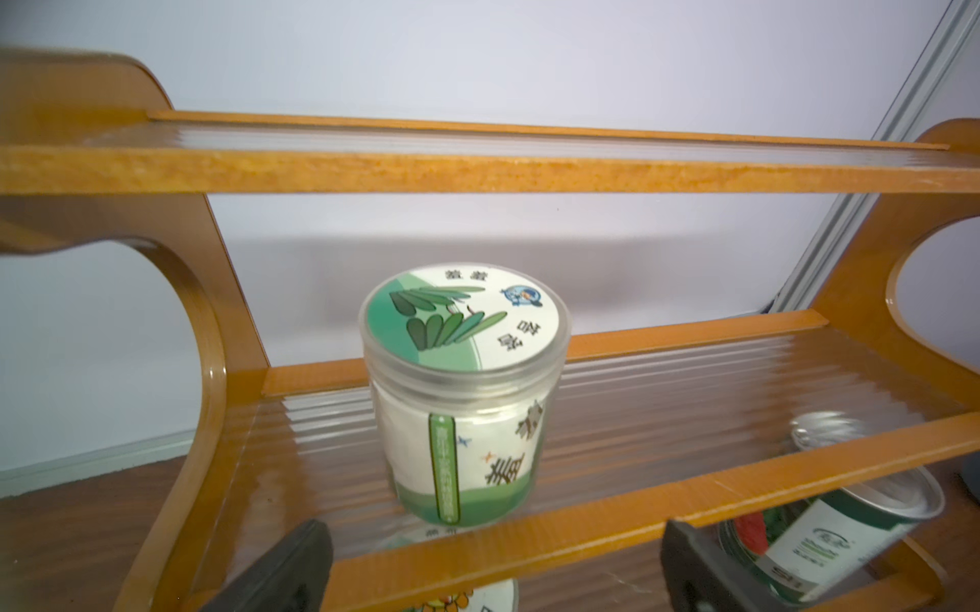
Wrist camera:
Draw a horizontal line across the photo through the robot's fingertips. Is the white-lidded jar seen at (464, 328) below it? No.
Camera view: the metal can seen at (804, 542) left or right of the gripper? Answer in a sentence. To bring the tool in line with the metal can seen at (804, 542), nudge it right.
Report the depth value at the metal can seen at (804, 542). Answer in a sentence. The distance from the camera to the metal can seen at (804, 542) is 228 mm.
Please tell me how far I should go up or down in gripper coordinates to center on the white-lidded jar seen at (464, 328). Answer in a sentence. In the end effector's frame, the vertical correction needed to align with the white-lidded jar seen at (464, 328) is 32 mm up.
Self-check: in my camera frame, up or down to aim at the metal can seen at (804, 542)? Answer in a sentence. For the jaws to point directly at the metal can seen at (804, 542), the camera frame direction is down.
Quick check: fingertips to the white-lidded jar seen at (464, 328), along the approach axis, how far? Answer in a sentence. Depth-wise, along the approach, the white-lidded jar lies in front of the fingers by 51 mm.
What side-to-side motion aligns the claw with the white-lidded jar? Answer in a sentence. Seen from the wrist camera, the white-lidded jar is offset from the fingertips by 9 mm to the left.
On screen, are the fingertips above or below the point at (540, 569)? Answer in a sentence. The fingertips appear above the point at (540, 569) in the picture.
